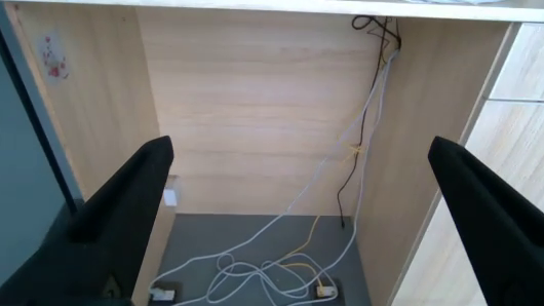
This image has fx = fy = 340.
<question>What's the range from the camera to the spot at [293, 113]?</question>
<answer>Looks like 108.1 centimeters.</answer>
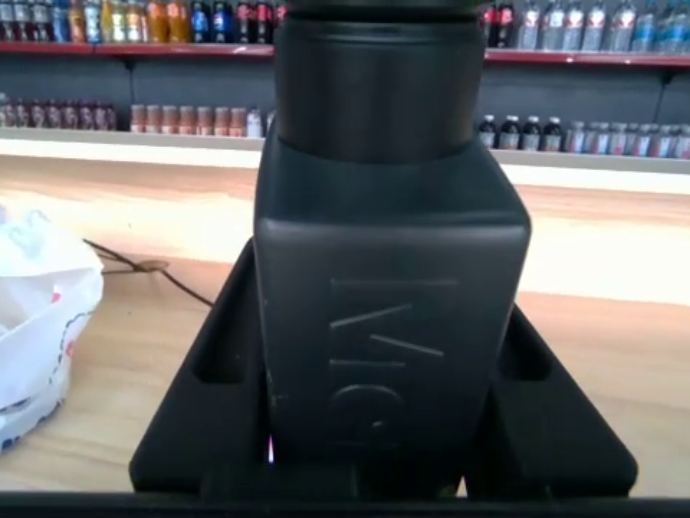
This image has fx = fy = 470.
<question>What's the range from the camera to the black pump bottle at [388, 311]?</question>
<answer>Looks like 6.5 centimeters.</answer>
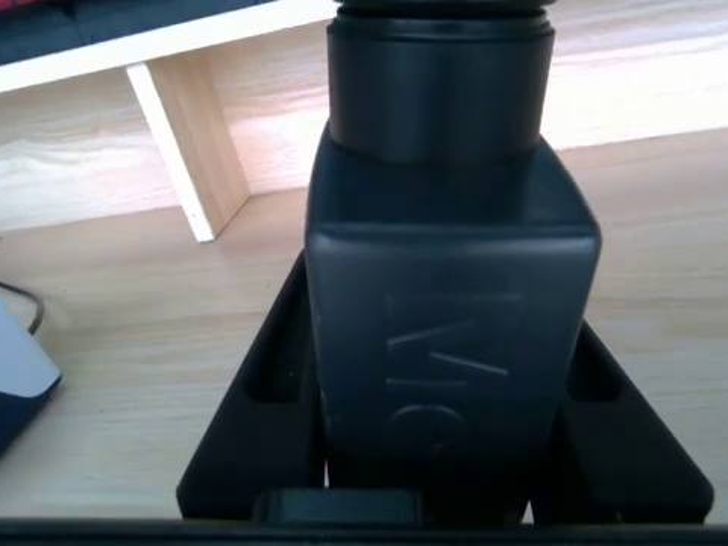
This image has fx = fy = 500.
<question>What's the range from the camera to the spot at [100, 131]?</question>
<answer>Looks like 47.3 centimeters.</answer>
